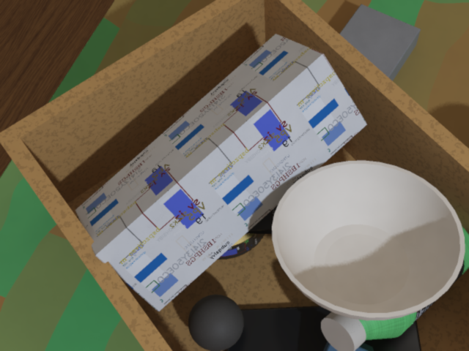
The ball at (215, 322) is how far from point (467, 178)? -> 8.2 in or so.
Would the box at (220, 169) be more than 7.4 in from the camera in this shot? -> yes
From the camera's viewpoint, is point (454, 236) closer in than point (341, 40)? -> yes
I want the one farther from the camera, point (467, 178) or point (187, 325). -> Point (187, 325) is further.
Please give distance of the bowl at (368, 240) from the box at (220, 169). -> About 4.8 in apart.
